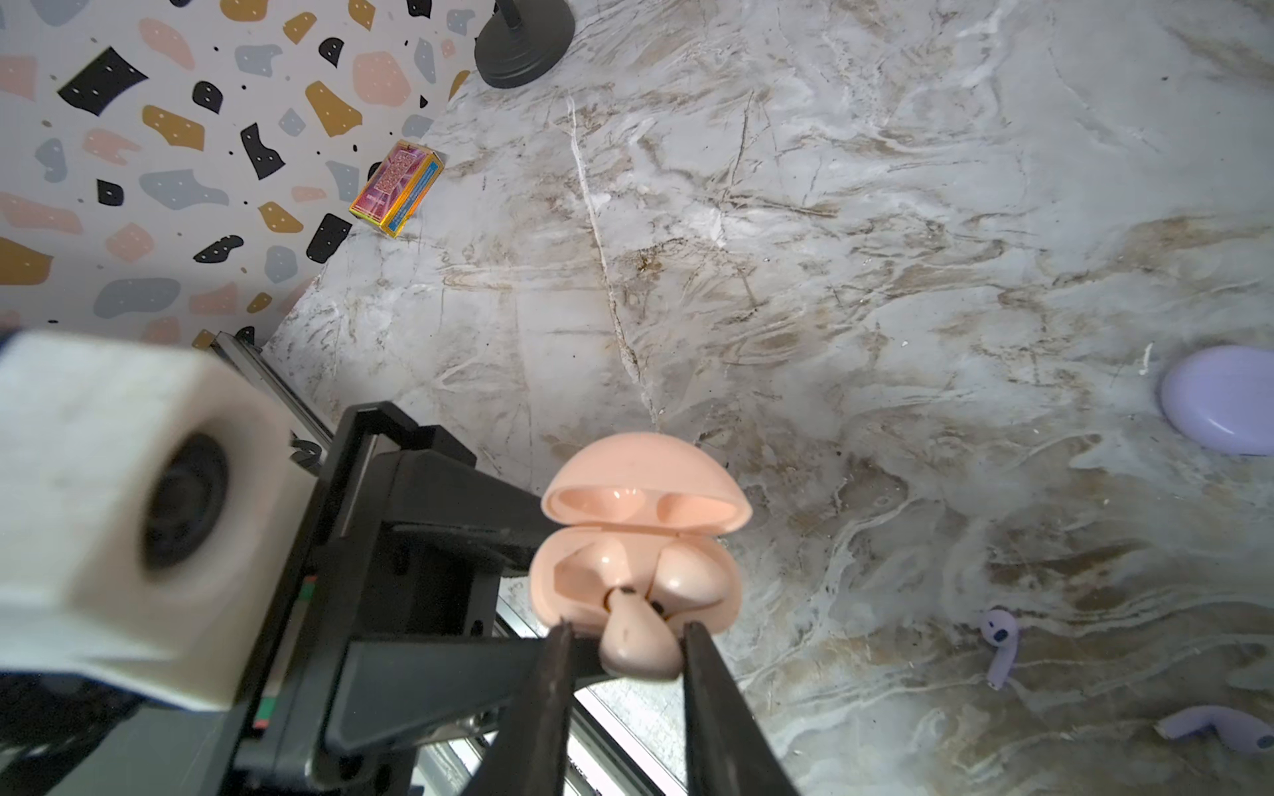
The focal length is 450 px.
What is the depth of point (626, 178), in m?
0.38
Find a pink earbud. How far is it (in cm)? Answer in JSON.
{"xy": [637, 644], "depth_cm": 8.6}
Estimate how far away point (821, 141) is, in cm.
33.8
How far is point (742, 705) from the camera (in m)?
0.07
